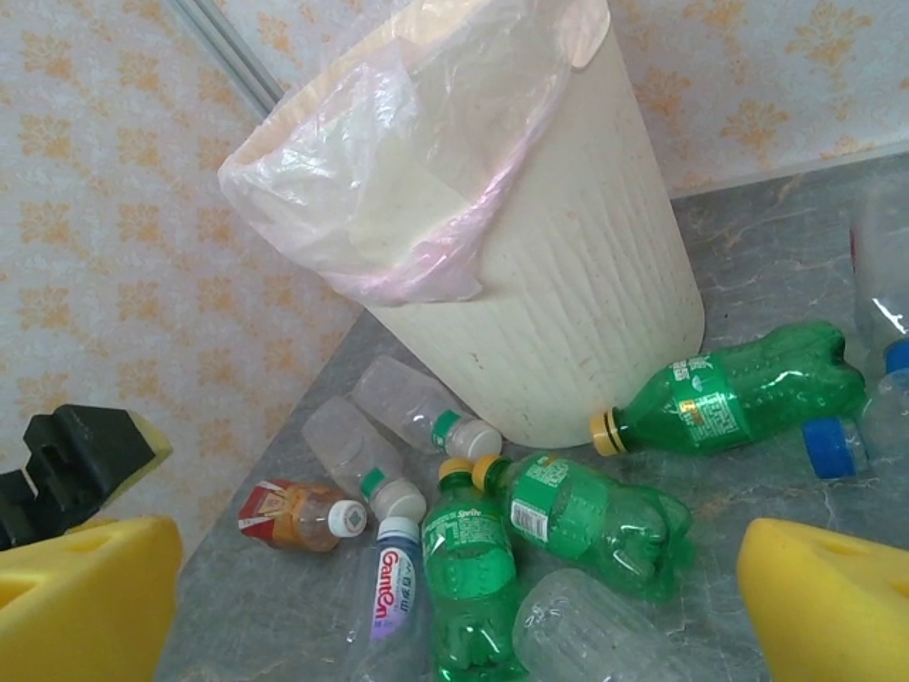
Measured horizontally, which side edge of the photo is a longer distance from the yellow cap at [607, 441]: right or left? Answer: Left.
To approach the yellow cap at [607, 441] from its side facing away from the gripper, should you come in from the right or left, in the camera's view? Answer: Right.
